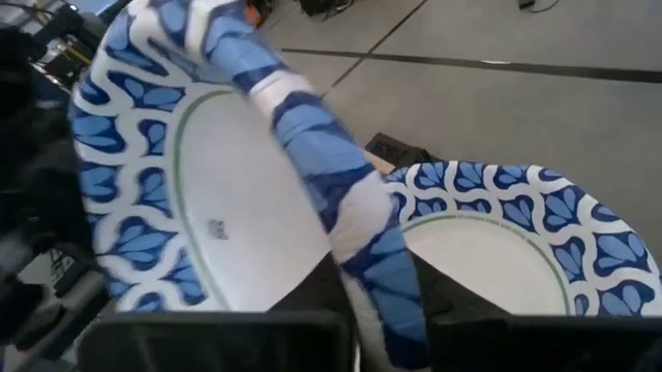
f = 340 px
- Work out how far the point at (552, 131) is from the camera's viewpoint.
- 142.7 cm
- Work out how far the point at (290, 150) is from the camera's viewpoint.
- 6.4 cm
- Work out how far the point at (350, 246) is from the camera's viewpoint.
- 6.2 cm
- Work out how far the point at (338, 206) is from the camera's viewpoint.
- 6.2 cm
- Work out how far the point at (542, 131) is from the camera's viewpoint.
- 145.6 cm
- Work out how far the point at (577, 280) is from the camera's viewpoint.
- 18.0 cm
